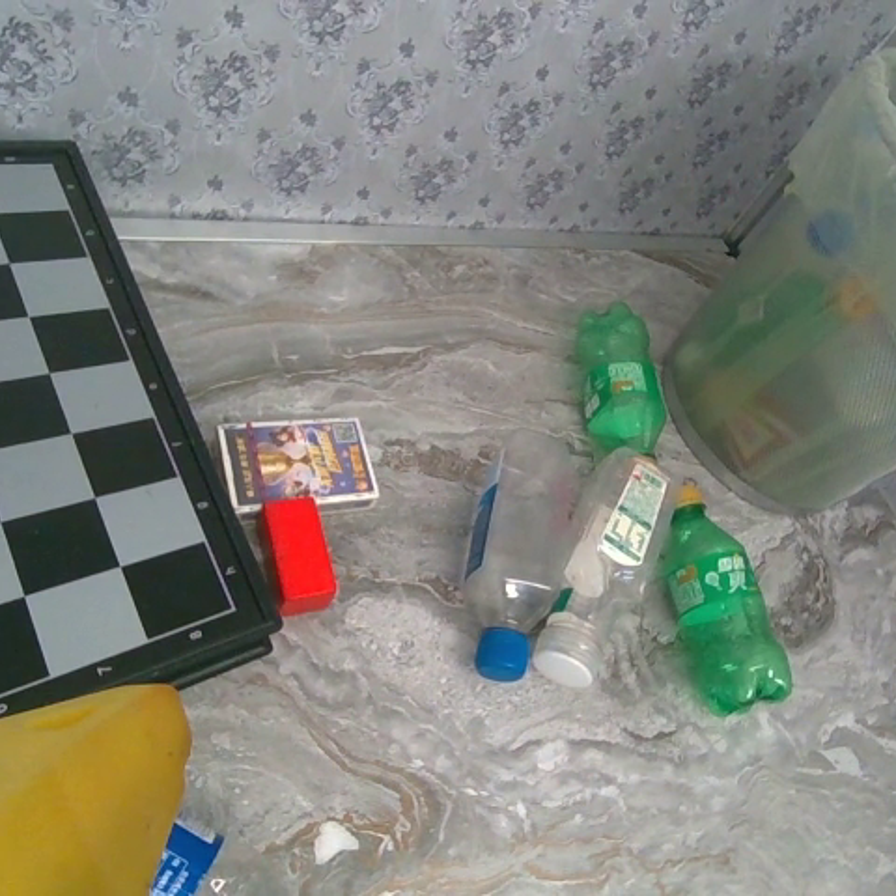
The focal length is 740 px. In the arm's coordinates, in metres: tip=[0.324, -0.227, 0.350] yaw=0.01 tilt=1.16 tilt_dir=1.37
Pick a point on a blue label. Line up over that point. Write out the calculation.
Blue label: pixel (187, 859)
Going straight down, the gripper lands: below the picture
Gap right in the picture ~ -0.032 m
Gap up in the picture ~ 0.019 m
Picture right, in the arm's axes = (cos(yaw), sin(yaw)) = (cos(0.01), sin(0.01)) = (1.000, 0.010)
Picture up, in the arm's axes = (-sin(yaw), cos(yaw)) = (-0.010, 1.000)
Move = gap right * picture right + gap up * picture up = -0.032 * (1.000, 0.010) + 0.019 * (-0.010, 1.000) = (-0.032, 0.019) m
New position = tip + move = (0.324, -0.227) + (-0.032, 0.019) = (0.292, -0.208) m
Length of the move = sqrt((-0.032)**2 + 0.019**2) = 0.037 m
Already lined up (within 0.02 m)? 0.037 >= 0.02, so no
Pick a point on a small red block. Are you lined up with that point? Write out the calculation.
Small red block: pixel (292, 523)
Going straight down, the gripper lands: below the picture
Gap right in the picture ~ -0.022 m
Gap up in the picture ~ 0.190 m
Picture right, in the arm's axes = (cos(yaw), sin(yaw)) = (cos(0.01), sin(0.01)) = (1.000, 0.010)
Picture up, in the arm's axes = (-sin(yaw), cos(yaw)) = (-0.010, 1.000)
Move = gap right * picture right + gap up * picture up = -0.022 * (1.000, 0.010) + 0.190 * (-0.010, 1.000) = (-0.024, 0.190) m
New position = tip + move = (0.324, -0.227) + (-0.024, 0.190) = (0.300, -0.037) m
Length of the move = sqrt((-0.024)**2 + 0.190**2) = 0.192 m
Lined up (within 0.02 m)? 0.192 >= 0.02, so no
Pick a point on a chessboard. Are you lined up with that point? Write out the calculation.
Chessboard: pixel (96, 568)
Going straight down, the gripper lands: below the picture
Gap right in the picture ~ -0.106 m
Gap up in the picture ~ 0.138 m
Picture right, in the arm's axes = (cos(yaw), sin(yaw)) = (cos(0.01), sin(0.01)) = (1.000, 0.010)
Picture up, in the arm's axes = (-sin(yaw), cos(yaw)) = (-0.010, 1.000)
Move = gap right * picture right + gap up * picture up = -0.106 * (1.000, 0.010) + 0.138 * (-0.010, 1.000) = (-0.107, 0.137) m
New position = tip + move = (0.324, -0.227) + (-0.107, 0.137) = (0.217, -0.090) m
Length of the move = sqrt((-0.107)**2 + 0.137**2) = 0.174 m
Lined up (within 0.02 m)? 0.174 >= 0.02, so no
